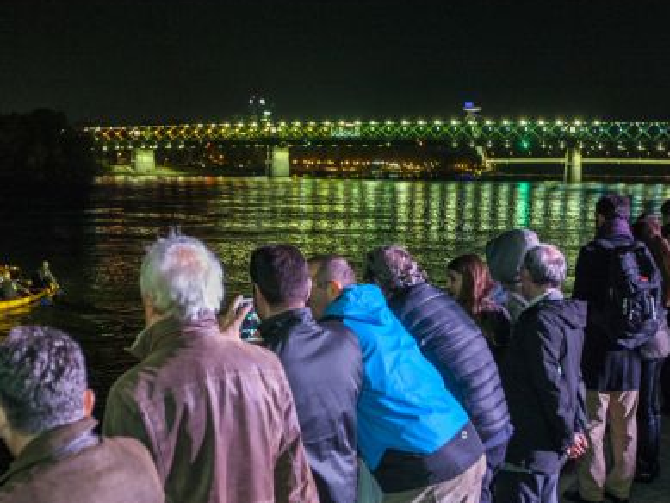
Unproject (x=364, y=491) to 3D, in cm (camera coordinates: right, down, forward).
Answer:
(14, 115, 470)

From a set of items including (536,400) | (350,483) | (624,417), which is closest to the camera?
(350,483)

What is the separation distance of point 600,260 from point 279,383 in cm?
399

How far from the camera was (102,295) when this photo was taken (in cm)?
3534

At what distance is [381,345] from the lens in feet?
14.4

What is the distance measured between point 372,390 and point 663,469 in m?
4.08

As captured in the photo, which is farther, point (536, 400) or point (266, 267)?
point (536, 400)

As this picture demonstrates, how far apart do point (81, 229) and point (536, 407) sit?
67124 millimetres

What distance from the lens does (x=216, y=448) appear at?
338 cm

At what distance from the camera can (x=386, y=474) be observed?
4.49 metres

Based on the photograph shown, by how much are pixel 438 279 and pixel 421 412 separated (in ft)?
111

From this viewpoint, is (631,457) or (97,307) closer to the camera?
(631,457)

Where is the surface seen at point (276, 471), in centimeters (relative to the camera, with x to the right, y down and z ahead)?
(-22, 83, 368)

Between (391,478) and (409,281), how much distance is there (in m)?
1.00

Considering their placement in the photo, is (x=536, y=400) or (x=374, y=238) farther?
(x=374, y=238)

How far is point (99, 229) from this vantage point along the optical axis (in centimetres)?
6945

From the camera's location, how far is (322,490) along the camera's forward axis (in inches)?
166

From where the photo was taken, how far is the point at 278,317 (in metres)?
4.11

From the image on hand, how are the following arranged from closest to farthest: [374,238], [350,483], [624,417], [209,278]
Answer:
1. [209,278]
2. [350,483]
3. [624,417]
4. [374,238]

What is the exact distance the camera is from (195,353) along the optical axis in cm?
337

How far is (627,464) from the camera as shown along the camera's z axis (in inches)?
270

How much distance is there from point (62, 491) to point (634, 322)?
16.3 feet

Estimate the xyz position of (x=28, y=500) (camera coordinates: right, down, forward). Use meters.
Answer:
(-0.82, 0.67, 2.58)
